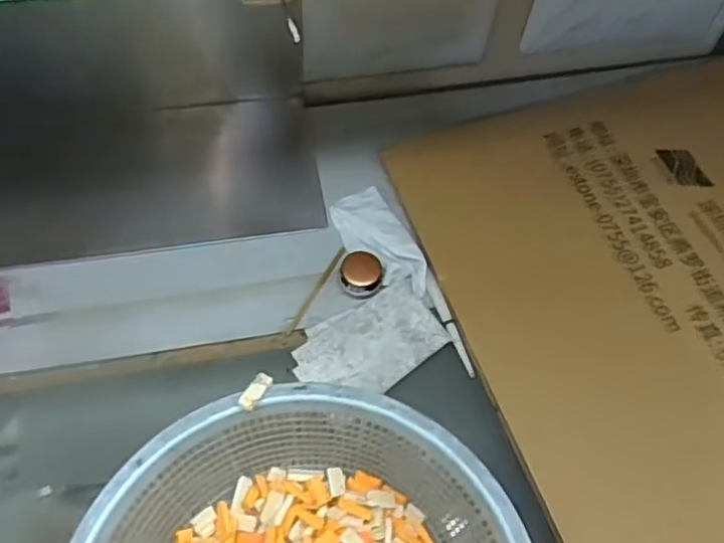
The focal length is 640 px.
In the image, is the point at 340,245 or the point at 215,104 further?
the point at 215,104

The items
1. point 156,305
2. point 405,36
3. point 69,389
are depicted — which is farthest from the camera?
point 405,36

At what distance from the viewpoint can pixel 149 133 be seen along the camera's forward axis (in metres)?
0.669

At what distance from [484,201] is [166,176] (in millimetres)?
331

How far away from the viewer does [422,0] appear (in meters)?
0.594

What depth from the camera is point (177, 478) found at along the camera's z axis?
0.406 m

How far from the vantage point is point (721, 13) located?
2.116 feet

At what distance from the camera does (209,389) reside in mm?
520

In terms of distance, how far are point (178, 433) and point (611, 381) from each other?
36.6 centimetres

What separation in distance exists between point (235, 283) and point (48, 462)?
199mm

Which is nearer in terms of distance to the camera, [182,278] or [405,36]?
[182,278]

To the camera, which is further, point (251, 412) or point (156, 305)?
point (156, 305)

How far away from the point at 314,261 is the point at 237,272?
0.221 ft

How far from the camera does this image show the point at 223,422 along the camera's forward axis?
15.67 inches

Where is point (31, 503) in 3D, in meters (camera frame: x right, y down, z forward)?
(-0.240, 0.168, 0.468)

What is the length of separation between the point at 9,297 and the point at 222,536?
27.4 centimetres

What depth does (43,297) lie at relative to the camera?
0.543 metres

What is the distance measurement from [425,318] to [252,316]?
0.152 meters

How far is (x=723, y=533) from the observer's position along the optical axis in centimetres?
47.2

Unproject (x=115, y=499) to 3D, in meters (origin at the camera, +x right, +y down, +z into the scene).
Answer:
(-0.141, 0.130, 0.366)

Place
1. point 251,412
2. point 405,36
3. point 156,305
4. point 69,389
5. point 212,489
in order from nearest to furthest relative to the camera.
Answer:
1. point 251,412
2. point 212,489
3. point 69,389
4. point 156,305
5. point 405,36

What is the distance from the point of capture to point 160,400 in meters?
0.517

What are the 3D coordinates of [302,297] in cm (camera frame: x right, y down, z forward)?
(-5.2, 2.2, 55.9)
